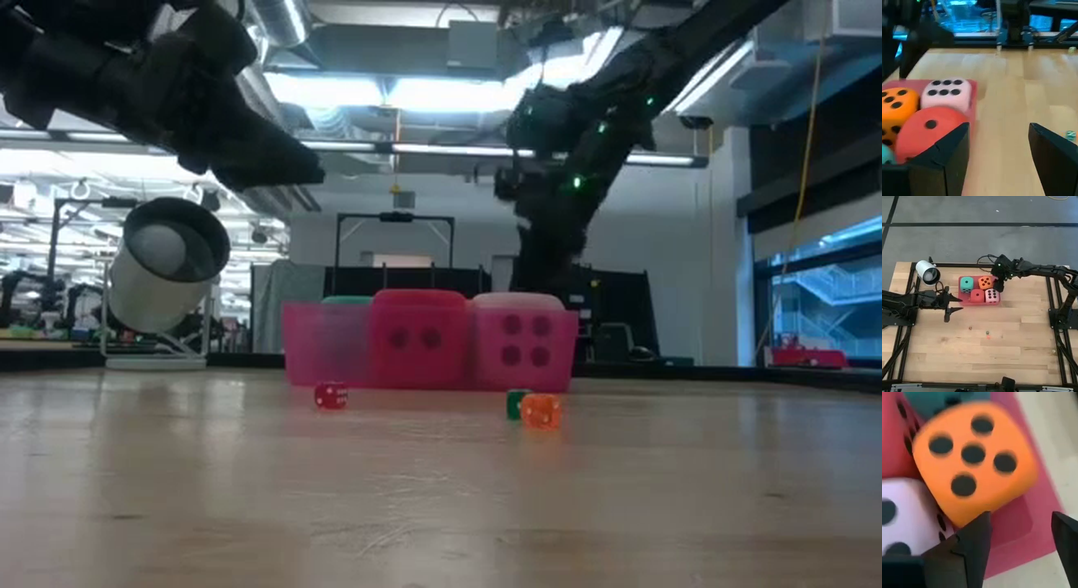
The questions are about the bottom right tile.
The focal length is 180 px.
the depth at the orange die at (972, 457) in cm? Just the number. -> 12.3
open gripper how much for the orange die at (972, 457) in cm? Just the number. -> 7.7
